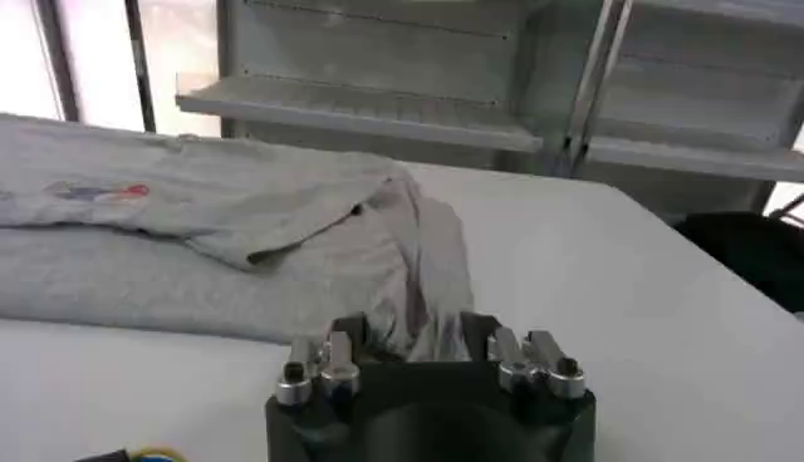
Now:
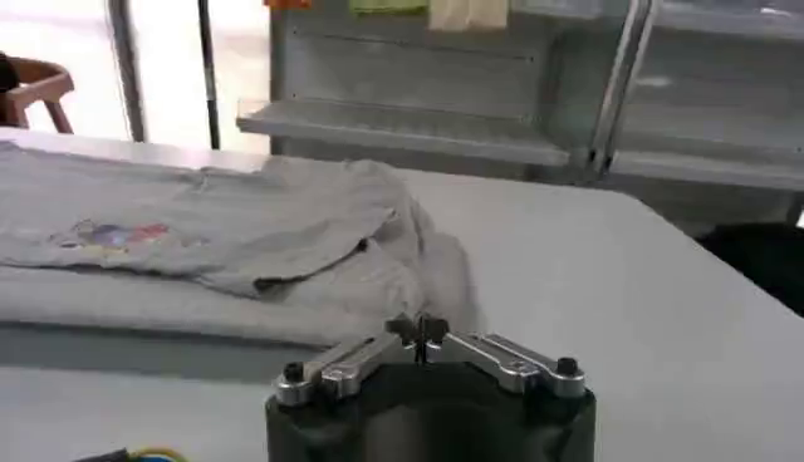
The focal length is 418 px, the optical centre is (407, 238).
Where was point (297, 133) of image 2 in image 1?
[250, 114]
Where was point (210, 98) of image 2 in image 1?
[140, 74]
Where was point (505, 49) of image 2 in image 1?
[476, 26]
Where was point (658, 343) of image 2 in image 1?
[681, 397]
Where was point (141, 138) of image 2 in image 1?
[75, 118]
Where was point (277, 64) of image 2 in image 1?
[226, 36]
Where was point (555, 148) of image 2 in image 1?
[528, 134]
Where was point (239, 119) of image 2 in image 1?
[179, 98]
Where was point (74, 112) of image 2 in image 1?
out of view
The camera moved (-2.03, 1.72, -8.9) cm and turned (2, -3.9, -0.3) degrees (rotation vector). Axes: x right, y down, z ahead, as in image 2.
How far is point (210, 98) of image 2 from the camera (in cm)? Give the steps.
In image 1: (140, 74)
Lens distortion: small
Corrected for the turn = (140, 74) rotated by (-2, 3.9, 0.3) degrees = (182, 95)
Disparity in x = 182 − 210 = -28 px
Pixels from centre = 182 − 407 = -225 px
Depth = (focal length × move right − pixels from centre × move ahead) ÷ disparity = (418 × (-2.03) − (-225) × (-8.9)) ÷ (-28) = (-848.54 − 2002.5) ÷ (-28) = -2851.04 ÷ (-28) = 101.8 cm
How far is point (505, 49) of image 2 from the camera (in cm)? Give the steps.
In image 1: (476, 26)
Lens distortion: small
Corrected for the turn = (476, 26) rotated by (-2, 3.9, 0.3) degrees = (505, 42)
Disparity in y = 42 − 49 = -7 px, too small to triangulate
Estimated depth ≈ 135.4 cm
